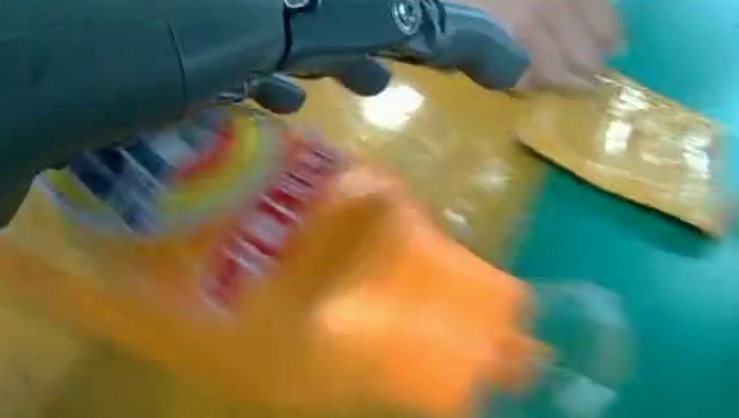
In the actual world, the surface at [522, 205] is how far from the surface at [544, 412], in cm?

8.9cm

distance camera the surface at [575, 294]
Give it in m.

0.207m

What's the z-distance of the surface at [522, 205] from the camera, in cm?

23.3cm

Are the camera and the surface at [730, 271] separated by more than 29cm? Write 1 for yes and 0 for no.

0

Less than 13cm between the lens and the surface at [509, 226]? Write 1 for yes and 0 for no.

0

